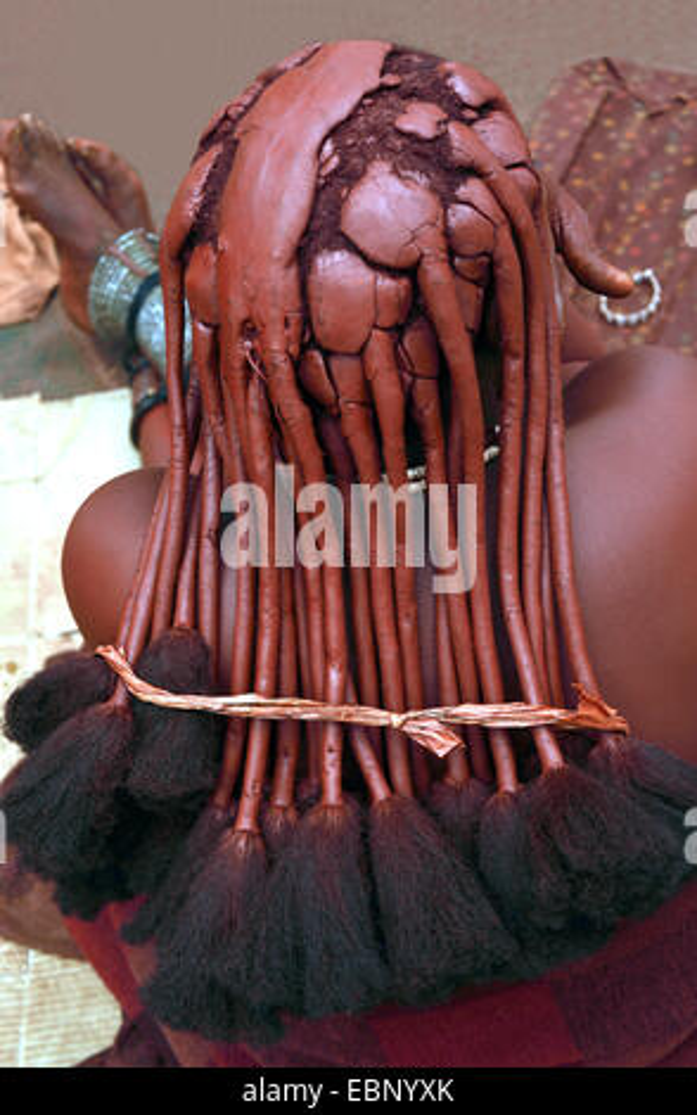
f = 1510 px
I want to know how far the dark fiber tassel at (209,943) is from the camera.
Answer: Seen from the camera, the dark fiber tassel at (209,943) lies at a depth of 885 mm.
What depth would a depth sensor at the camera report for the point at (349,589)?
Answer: From the lens, the point at (349,589) is about 947 mm away.
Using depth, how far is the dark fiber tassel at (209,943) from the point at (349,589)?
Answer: The segment joining the dark fiber tassel at (209,943) and the point at (349,589) has a length of 230 mm.
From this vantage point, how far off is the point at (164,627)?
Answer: The point at (164,627) has a depth from the camera of 957 mm.
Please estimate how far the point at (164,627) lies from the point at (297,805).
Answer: In the real scene, the point at (164,627) and the point at (297,805) are separated by 140 mm, point to point.
